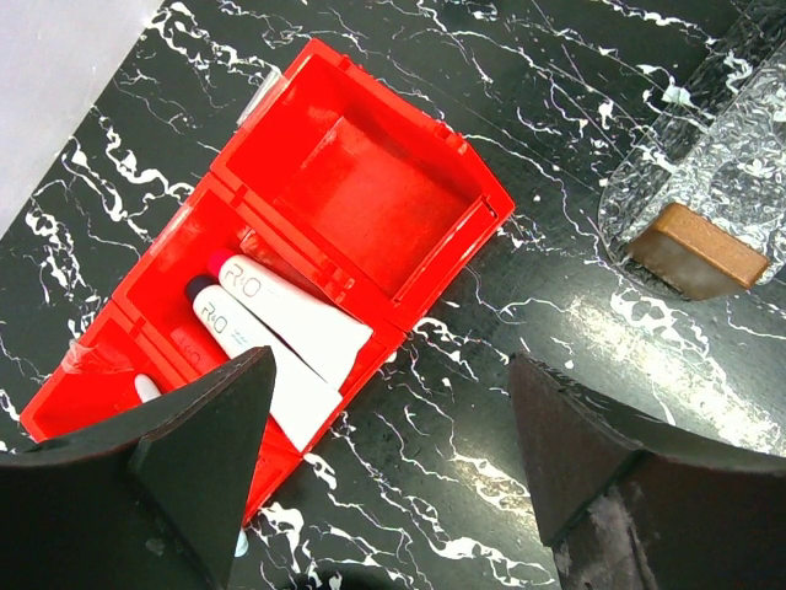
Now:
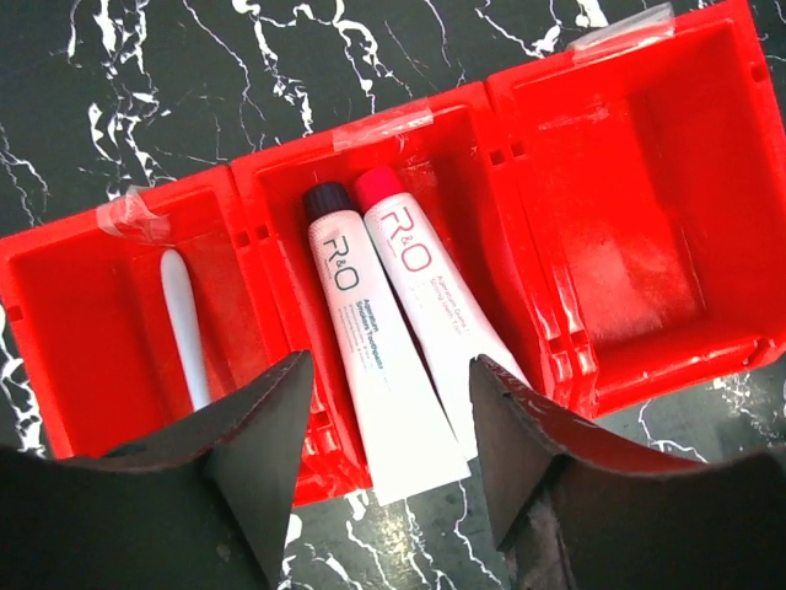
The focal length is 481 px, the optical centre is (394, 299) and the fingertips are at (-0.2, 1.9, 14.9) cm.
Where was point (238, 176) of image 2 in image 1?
[119, 301]
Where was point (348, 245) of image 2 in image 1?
[213, 305]
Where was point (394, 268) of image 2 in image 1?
[245, 300]
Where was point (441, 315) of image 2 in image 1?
[280, 309]
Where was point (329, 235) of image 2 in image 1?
[202, 306]
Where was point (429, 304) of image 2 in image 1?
[269, 307]
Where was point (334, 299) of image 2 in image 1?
[220, 341]
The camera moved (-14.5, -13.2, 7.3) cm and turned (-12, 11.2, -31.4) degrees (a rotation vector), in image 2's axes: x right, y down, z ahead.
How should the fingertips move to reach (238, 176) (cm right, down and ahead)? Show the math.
Same point in image 1: (119, 301)
Lens distortion: small
Corrected for the turn = (119, 301) rotated by (12, -11.2, 31.4) degrees = (39, -9)
Shift in x = 39 - 238 = -199 px
Pixels from centre = 39 - 394 = -355 px
Depth = (focal length · move right - pixels from centre · move ahead) / shift = (481 · (-14.5) - (-355) · 7.3) / (-199) = (-6974.5 - (-2591.5)) / (-199) = -4383 / (-199) = 22.0 cm
Right of the camera = (x - centre x) · depth / focal length = (238 - 394) · 22.0 / 481 = -7.1 cm
Down from the camera = (y - centre y) · depth / focal length = (176 - 299) · 22.0 / 481 = -5.6 cm
Offset = (right, down, depth) - fingertips = (-7.1, -5.6, 22.0) - (-0.2, 1.9, 14.9) = (-6.9, -7.5, 7.1) cm
Is that point where the fingertips would close? no
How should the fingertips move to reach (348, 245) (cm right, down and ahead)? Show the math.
Same point in image 1: (213, 305)
Lens distortion: small
Corrected for the turn = (213, 305) rotated by (12, -11.2, 31.4) degrees = (146, 65)
Shift in x = 146 - 348 = -202 px
Pixels from centre = 146 - 394 = -248 px
Depth = (focal length · move right - pixels from centre · move ahead) / shift = (481 · (-14.5) - (-248) · 7.3) / (-202) = (-6974.5 - (-1810.4)) / (-202) = -5164.1 / (-202) = 25.6 cm
Right of the camera = (x - centre x) · depth / focal length = (348 - 394) · 25.6 / 481 = -2.4 cm
Down from the camera = (y - centre y) · depth / focal length = (245 - 299) · 25.6 / 481 = -2.9 cm
Offset = (right, down, depth) - fingertips = (-2.4, -2.9, 25.6) - (-0.2, 1.9, 14.9) = (-2.2, -4.8, 10.7) cm
Is that point where the fingertips would close? no
